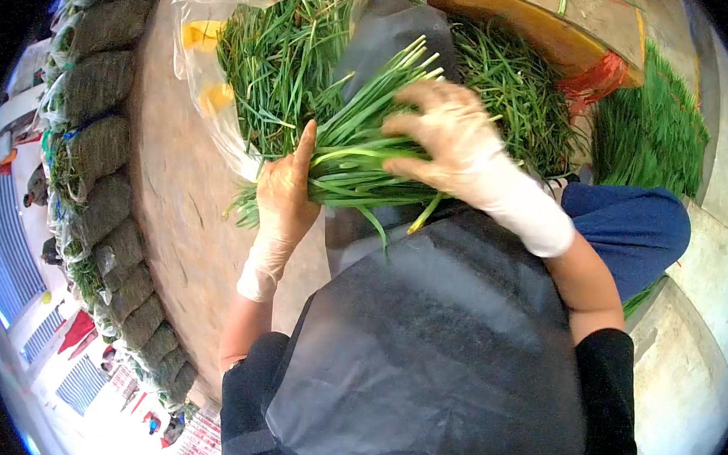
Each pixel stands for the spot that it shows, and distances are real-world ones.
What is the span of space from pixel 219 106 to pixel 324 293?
0.520m

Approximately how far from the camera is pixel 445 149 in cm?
20.9

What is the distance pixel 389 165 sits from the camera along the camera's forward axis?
0.259 meters

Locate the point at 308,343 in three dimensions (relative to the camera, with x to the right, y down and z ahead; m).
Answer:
(-0.050, 0.103, 0.210)

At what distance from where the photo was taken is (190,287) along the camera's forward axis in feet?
4.252

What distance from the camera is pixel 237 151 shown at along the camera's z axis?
0.529 metres

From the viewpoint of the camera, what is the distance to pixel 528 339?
0.573 feet

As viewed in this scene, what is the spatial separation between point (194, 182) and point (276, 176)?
965 mm

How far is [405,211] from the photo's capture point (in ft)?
1.186

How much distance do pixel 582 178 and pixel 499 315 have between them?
2.346ft

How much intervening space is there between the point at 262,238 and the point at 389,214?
0.176 m

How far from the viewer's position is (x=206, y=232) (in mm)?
1050

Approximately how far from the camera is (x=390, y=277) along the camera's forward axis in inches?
10.89

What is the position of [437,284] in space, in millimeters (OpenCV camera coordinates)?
(75, 59, 254)

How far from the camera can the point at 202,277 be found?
1204mm

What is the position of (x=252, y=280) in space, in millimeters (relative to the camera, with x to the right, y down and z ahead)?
(-151, 70, 323)

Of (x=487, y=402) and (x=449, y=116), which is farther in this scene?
(x=449, y=116)

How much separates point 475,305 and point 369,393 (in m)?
0.128

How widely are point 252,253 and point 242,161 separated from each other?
1.032ft
